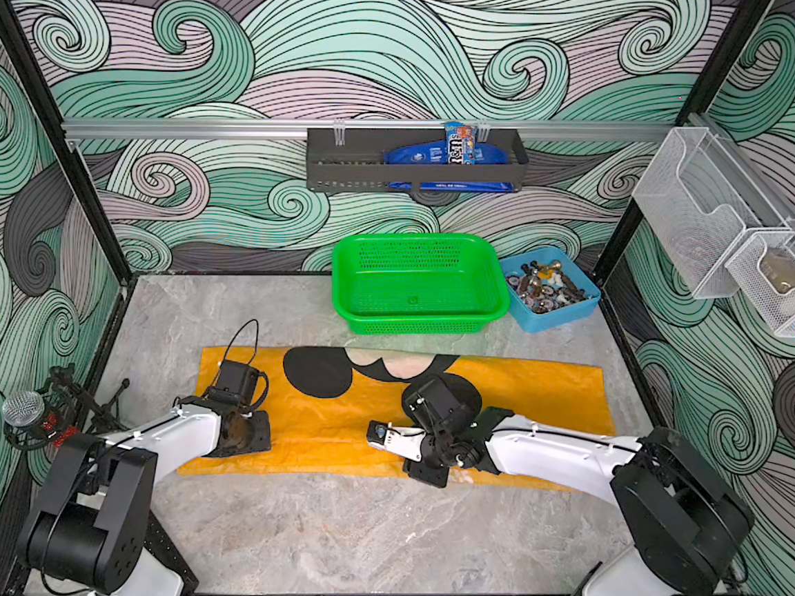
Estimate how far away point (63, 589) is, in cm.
78.9
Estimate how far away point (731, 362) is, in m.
0.873
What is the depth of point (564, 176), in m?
1.075
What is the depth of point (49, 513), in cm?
45.8
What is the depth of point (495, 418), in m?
0.661
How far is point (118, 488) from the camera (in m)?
0.461
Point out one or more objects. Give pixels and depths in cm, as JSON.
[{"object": "blue bin of small parts", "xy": [547, 288], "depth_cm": 119.9}, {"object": "blue snack packet", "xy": [461, 145], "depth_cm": 91.5}]
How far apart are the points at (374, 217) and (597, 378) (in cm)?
58.4
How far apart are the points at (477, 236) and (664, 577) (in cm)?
83.6
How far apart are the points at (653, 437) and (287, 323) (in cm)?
78.3
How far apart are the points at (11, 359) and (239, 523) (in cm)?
48.0
